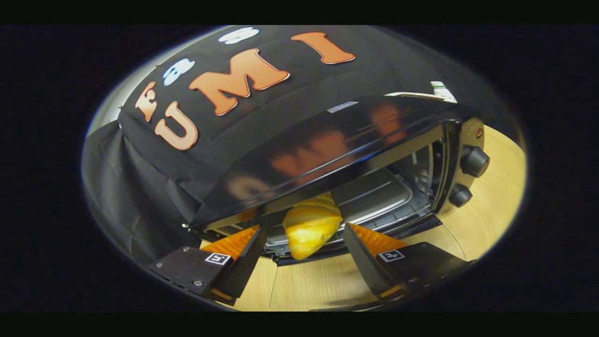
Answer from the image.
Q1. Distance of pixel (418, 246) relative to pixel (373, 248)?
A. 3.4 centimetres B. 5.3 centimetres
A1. A

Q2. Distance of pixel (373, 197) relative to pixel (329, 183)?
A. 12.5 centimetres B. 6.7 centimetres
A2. A

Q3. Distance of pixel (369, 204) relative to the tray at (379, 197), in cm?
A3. 1.7 centimetres

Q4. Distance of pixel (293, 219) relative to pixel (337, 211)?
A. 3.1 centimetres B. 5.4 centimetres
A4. B

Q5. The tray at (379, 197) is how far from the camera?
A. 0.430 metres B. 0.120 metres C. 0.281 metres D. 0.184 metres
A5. D

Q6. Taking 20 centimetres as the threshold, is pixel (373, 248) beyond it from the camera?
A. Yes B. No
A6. B

